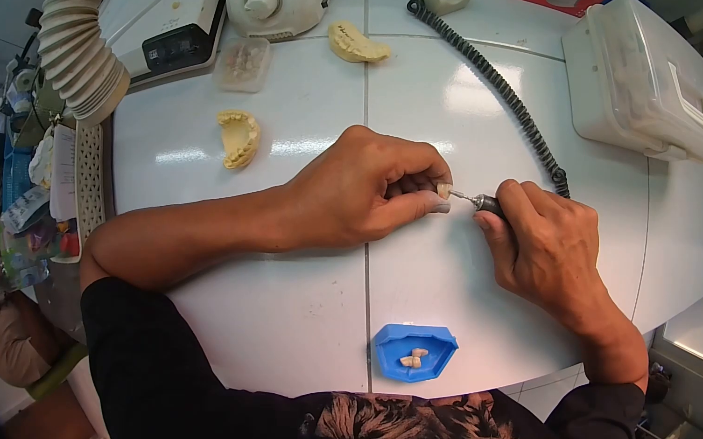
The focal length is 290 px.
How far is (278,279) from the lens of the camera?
0.885ft

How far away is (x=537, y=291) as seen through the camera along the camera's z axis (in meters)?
0.199

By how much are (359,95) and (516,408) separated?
1.379ft

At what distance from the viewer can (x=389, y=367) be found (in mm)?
273

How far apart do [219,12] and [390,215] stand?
0.274 m

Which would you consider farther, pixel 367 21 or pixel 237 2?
pixel 367 21

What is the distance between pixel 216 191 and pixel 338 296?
0.160 meters

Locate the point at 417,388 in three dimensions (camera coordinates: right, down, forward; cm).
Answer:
(7.1, 19.7, 28.4)

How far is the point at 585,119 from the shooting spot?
0.217m

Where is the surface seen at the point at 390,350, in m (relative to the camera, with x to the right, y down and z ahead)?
(0.037, 0.135, 0.272)

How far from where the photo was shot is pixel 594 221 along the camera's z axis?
0.603 feet

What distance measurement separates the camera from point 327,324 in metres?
0.276

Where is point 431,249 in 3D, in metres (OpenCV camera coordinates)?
(0.075, 0.029, 0.262)

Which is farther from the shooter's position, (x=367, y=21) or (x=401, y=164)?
(x=367, y=21)

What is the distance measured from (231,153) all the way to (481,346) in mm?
321

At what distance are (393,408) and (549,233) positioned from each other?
0.226 metres

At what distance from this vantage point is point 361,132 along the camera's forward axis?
0.628ft

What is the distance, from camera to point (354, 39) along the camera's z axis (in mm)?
235

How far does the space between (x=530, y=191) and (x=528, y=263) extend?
0.209ft

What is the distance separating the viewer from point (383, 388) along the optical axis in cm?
28.7
